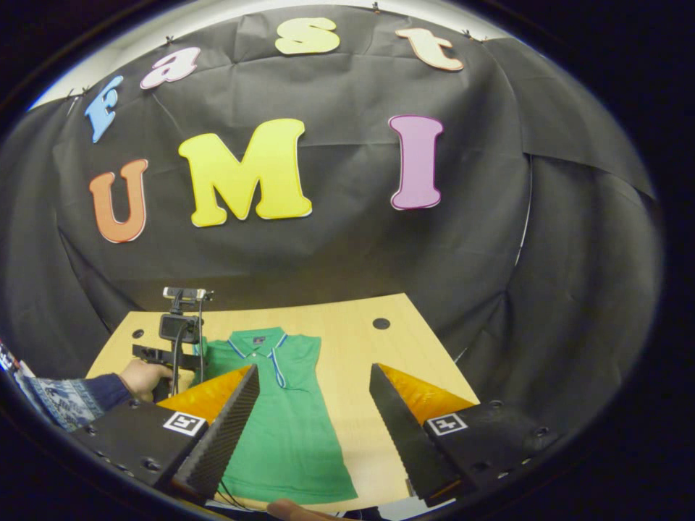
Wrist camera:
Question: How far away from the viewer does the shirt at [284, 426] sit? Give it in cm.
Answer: about 35.0 cm

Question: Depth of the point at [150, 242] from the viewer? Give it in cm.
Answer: about 54.2 cm

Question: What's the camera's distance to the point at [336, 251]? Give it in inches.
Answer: about 26.9 in

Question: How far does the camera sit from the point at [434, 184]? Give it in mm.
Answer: about 605 mm

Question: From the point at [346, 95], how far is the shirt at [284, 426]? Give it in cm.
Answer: about 92.2 cm

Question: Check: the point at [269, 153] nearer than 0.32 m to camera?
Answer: no

